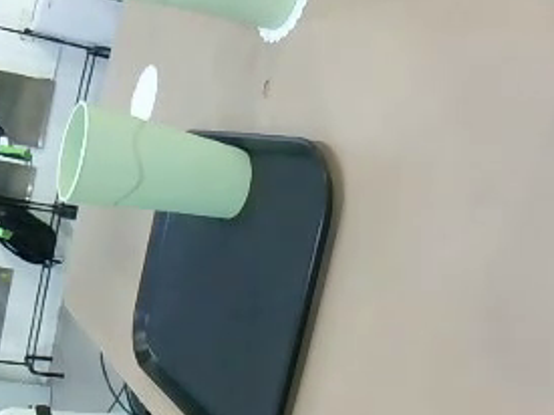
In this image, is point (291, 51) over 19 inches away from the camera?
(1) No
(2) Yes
2
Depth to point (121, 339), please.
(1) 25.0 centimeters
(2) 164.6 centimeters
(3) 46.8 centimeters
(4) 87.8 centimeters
4
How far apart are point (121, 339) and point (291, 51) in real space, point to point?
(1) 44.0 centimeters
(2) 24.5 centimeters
1
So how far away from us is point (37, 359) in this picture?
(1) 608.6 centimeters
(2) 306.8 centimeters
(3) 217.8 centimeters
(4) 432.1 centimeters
4
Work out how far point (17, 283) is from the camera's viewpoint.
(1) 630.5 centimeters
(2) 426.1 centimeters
2
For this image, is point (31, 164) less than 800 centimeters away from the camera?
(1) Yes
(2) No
1
